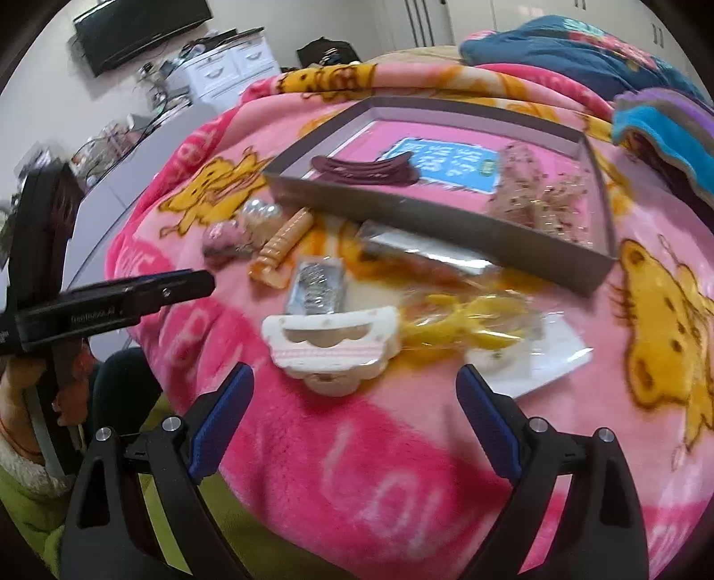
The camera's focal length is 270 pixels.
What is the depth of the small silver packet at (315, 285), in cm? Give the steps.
Real span ≈ 3.4 cm
Edge pixels: (291, 285), (345, 287)
Span in pixels = √((345 - 291)² + (287 - 285)²) = 54 px
Depth = focal length · real span / span in pixels = 270 · 3.4 / 54 = 17.0 cm
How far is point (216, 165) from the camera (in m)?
0.385
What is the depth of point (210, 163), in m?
0.397
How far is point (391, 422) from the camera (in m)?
0.131
